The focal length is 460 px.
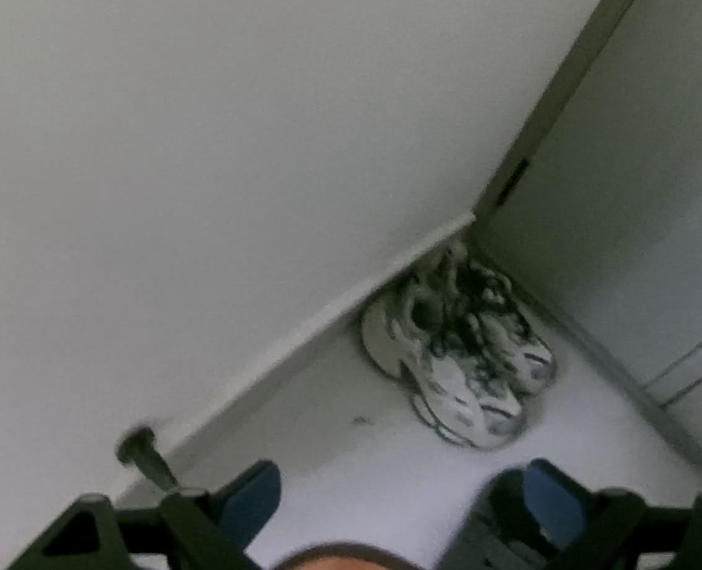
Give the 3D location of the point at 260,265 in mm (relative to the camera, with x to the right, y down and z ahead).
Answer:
(-74, -17, 371)

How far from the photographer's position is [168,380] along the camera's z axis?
0.36 m

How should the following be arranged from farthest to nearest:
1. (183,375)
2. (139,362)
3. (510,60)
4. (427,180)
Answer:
1. (427,180)
2. (510,60)
3. (183,375)
4. (139,362)

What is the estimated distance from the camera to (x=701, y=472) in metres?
0.66

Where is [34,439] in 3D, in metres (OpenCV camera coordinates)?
(-0.221, 0.093, 0.247)

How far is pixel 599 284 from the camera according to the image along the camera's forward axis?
0.71 meters

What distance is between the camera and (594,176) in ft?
2.09

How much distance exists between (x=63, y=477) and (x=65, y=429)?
61mm

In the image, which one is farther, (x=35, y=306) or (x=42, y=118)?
(x=35, y=306)

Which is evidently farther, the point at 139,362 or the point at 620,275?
the point at 620,275

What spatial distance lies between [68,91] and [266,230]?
0.676 ft

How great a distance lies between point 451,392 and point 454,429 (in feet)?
0.18

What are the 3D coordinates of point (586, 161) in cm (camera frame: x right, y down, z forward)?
(36.0, -20.7, 63.6)

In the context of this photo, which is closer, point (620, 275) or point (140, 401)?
point (140, 401)

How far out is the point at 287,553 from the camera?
43.3 centimetres

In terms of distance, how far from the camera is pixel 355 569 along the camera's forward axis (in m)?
0.44

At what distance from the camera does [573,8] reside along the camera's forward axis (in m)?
0.46

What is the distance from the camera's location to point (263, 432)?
20.62 inches

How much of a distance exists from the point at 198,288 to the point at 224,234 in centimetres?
4.5

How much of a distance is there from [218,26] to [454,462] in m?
0.55

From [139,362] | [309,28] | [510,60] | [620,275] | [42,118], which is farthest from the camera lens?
[620,275]

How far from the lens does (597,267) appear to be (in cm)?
69.9

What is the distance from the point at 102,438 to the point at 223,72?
28.6 cm
